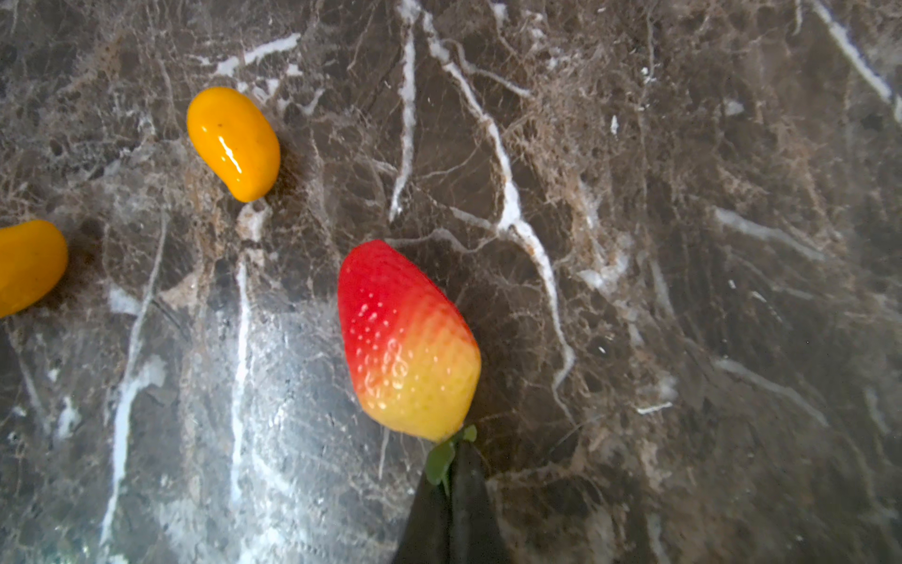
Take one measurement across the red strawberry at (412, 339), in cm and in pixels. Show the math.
Actual size ~ 3.7 cm
Endpoints: (346, 355), (467, 326)
Size in the image = sqrt((467 - 346)**2 + (355 - 326)**2) = 124 px
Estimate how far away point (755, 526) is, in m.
0.106
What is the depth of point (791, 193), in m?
0.125
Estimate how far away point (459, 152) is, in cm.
13.0
